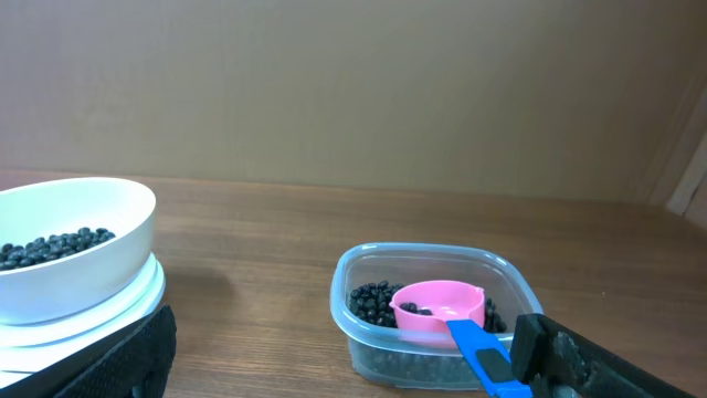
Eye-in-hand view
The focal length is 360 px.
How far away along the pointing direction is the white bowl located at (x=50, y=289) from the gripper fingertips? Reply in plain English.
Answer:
The axial distance from the jaws to the white bowl located at (x=50, y=289) is 5 in.
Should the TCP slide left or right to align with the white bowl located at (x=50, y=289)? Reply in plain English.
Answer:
For alignment with the white bowl located at (x=50, y=289), the direction of travel is left.
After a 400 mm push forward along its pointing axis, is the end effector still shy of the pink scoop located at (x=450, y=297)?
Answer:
no
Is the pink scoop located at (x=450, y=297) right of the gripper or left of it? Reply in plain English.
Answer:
Relative to the end effector, the pink scoop located at (x=450, y=297) falls on the right.
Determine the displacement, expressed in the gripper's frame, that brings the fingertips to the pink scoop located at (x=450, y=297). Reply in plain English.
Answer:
Using the gripper's own axes, the move from the fingertips to the pink scoop located at (x=450, y=297) is 4 in right, 6 in down and 7 in forward.
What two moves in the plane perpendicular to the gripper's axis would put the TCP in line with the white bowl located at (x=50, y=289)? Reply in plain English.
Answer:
Aligning the claw with the white bowl located at (x=50, y=289) in the gripper's own frame takes 8 in left and 4 in down.
